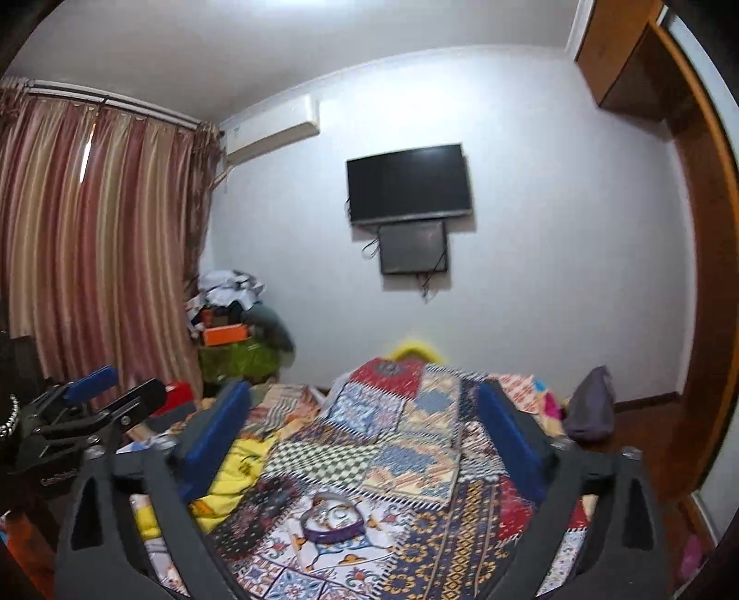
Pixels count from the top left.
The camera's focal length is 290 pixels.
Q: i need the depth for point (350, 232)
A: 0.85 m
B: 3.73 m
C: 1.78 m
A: C
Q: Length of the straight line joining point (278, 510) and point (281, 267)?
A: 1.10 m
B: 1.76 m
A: B
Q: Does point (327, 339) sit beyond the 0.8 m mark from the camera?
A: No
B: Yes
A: B
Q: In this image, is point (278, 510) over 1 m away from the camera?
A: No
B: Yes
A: A
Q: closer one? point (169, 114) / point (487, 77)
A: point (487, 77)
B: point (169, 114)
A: A
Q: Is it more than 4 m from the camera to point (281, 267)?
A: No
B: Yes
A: A
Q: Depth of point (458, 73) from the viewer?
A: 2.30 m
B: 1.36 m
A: B
